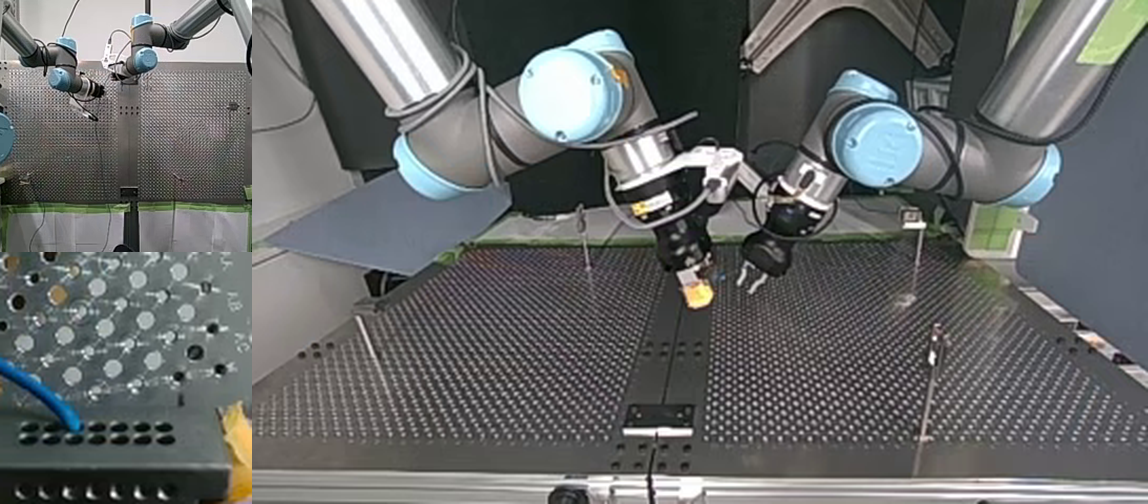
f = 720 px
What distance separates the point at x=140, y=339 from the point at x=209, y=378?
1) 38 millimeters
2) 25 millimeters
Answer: 1
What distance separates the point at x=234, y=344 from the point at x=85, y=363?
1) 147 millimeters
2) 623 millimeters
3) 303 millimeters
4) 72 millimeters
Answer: 4
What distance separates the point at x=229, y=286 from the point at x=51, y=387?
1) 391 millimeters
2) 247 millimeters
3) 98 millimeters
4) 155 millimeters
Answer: 3
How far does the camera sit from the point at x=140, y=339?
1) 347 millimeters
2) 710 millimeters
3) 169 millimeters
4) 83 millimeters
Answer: 1
